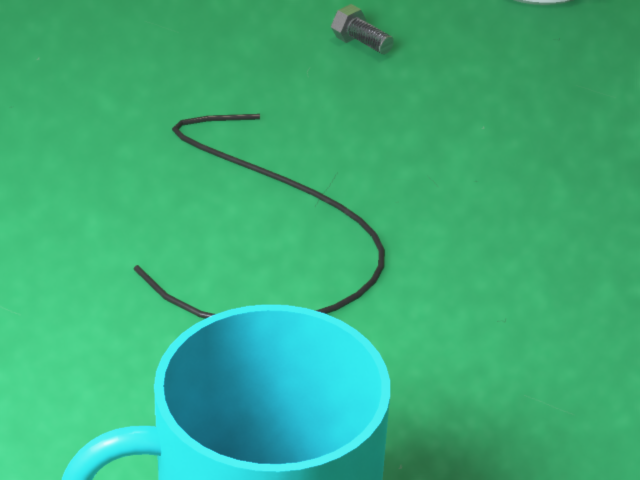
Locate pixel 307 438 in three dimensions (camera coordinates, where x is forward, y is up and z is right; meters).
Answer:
(0.611, -0.078, -0.005)

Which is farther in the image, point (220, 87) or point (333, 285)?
point (220, 87)

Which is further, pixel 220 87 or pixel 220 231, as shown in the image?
pixel 220 87

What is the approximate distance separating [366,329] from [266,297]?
2.02 inches

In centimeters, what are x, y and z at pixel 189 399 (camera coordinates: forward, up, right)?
(57.8, -5.9, -4.9)

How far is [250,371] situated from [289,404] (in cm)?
2.3

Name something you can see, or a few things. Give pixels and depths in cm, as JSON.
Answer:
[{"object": "bolt", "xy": [360, 30], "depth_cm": 89.9}]

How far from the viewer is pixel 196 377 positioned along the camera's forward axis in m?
0.57

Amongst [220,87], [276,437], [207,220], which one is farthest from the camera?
[220,87]

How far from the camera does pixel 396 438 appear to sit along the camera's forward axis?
667 mm

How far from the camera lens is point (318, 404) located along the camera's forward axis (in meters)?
0.60

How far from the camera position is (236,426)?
1.989ft

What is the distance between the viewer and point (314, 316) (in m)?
0.57

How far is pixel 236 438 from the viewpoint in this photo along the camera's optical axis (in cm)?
61.0

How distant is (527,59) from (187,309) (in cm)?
29.3

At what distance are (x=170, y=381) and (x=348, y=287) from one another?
201 mm

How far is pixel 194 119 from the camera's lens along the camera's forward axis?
2.759 ft

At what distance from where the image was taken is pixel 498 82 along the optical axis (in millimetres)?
885
